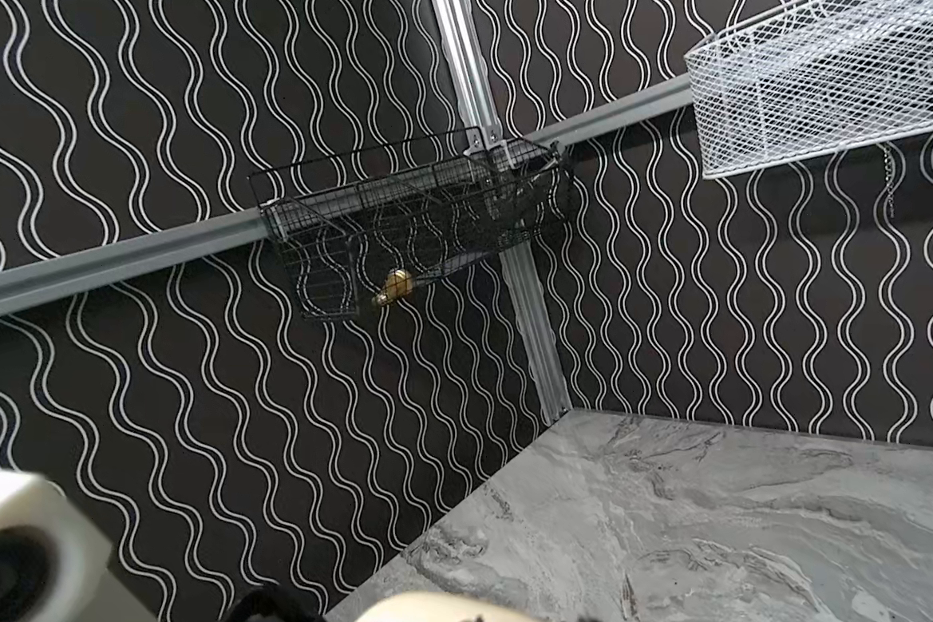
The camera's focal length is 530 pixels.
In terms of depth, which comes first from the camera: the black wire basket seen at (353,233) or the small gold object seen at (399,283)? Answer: The small gold object, it seems.
